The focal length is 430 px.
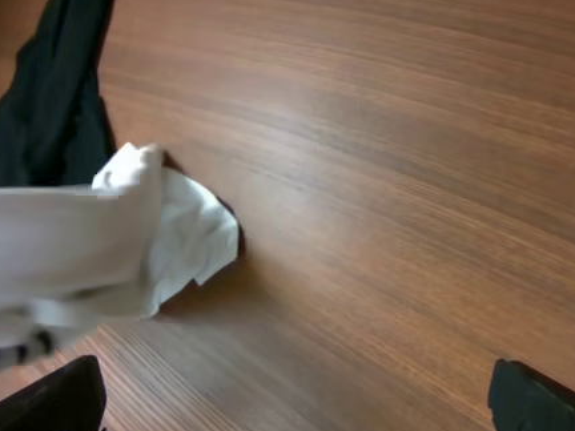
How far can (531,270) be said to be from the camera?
31.7 centimetres

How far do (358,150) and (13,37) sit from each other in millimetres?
639

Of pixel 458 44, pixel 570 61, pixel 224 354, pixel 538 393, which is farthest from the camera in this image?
pixel 224 354

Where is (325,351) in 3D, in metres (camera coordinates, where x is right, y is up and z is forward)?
(0.034, -0.122, 0.383)

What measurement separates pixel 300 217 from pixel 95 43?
15.99 inches

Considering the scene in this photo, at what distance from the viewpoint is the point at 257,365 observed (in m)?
0.412

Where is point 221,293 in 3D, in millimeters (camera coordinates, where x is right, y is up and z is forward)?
(-67, -80, 444)

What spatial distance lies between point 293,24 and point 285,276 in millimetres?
264

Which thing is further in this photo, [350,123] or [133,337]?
[133,337]

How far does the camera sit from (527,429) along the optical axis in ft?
0.259

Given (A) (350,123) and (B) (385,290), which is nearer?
(B) (385,290)

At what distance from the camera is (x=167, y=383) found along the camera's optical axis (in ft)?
1.504

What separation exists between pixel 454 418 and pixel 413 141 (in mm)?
229

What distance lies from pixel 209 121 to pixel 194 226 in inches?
5.02

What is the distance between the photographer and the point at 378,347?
361mm

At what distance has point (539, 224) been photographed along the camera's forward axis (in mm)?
319

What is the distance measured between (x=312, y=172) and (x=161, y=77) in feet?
0.819

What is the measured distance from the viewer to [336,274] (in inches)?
15.35

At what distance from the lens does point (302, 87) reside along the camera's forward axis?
440mm

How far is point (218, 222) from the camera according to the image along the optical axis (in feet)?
1.472

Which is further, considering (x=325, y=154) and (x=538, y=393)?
(x=325, y=154)

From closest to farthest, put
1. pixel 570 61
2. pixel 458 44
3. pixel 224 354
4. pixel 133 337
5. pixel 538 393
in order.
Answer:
pixel 538 393 → pixel 570 61 → pixel 458 44 → pixel 224 354 → pixel 133 337

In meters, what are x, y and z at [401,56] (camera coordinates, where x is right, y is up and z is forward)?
(0.105, 0.147, 0.395)
